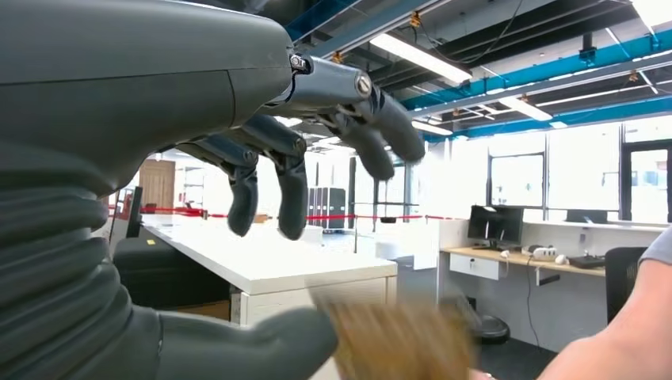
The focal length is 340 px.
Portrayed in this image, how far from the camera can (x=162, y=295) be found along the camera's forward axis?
644 millimetres

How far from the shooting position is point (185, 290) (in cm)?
66.5

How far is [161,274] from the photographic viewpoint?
2.101 ft

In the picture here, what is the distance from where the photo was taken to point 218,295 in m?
0.704

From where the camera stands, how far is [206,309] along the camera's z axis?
68.6 centimetres
